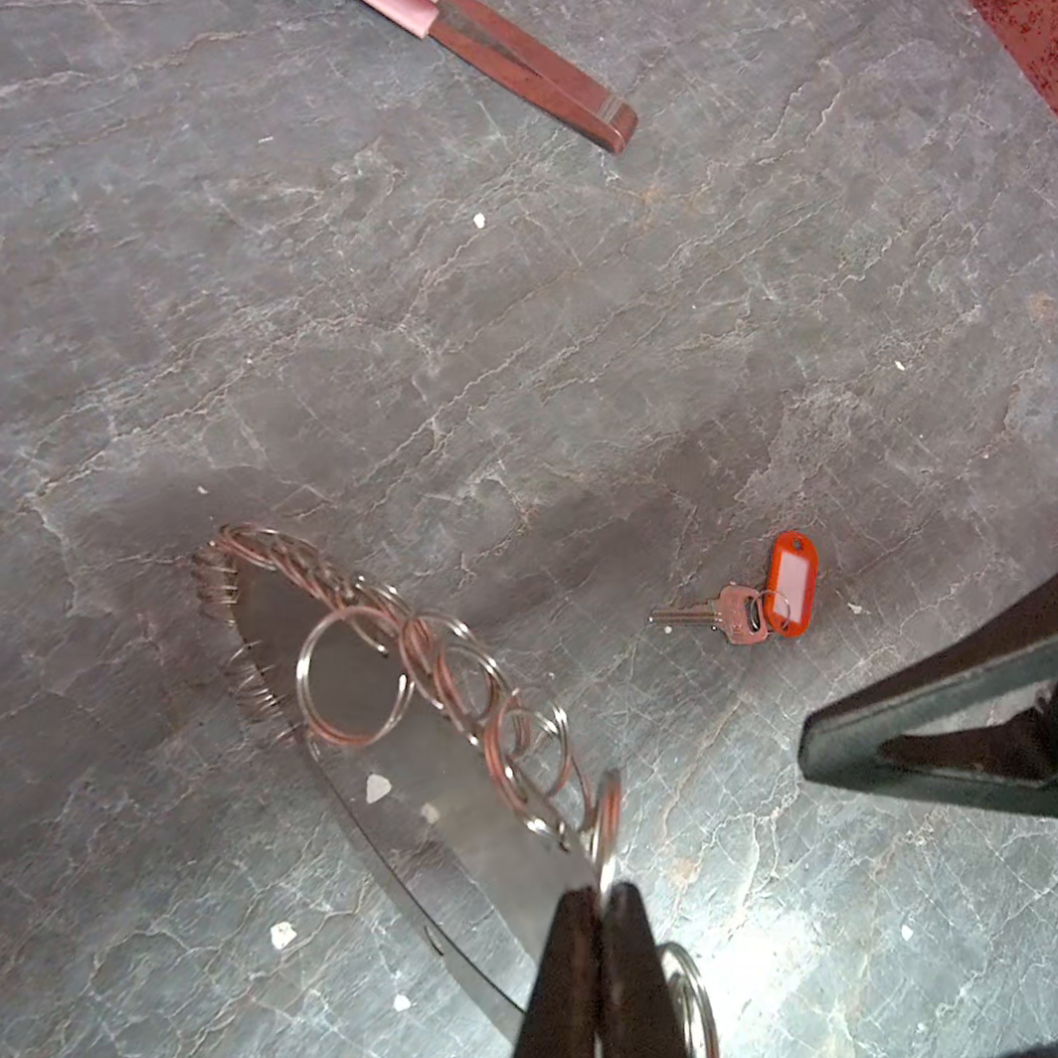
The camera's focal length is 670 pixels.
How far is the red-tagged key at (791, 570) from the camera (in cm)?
30.3
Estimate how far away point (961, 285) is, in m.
0.40
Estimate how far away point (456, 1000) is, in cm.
22.3
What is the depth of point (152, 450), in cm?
25.0
